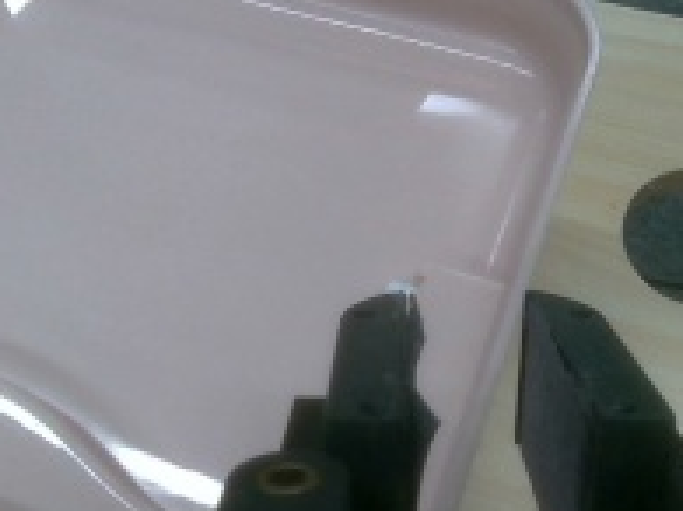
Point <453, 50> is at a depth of 0.183 m.
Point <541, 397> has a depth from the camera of 0.087 m.
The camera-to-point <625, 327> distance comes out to 0.239 m.
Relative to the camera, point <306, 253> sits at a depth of 0.178 m.
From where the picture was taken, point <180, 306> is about 0.179 m away.
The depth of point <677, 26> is 0.273 m.
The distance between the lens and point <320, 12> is 0.191 m.
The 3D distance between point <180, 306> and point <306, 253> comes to 0.032 m.
